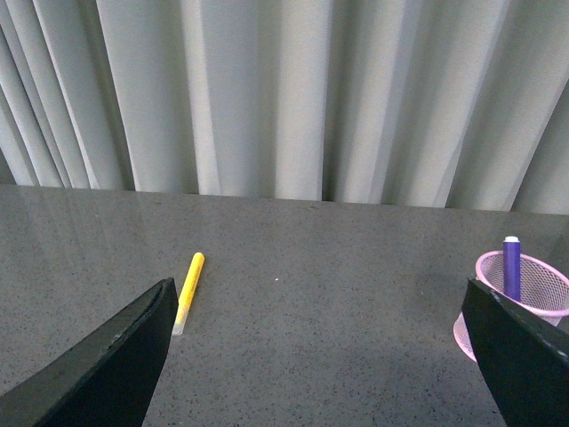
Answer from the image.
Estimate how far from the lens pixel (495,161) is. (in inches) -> 24.9 in.
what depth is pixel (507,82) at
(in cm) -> 57.9 cm.
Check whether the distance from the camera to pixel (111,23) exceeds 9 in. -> Yes.
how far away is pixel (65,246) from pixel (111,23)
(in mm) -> 334 mm.
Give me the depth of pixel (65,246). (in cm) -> 52.8 cm.
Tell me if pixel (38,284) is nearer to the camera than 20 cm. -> No.
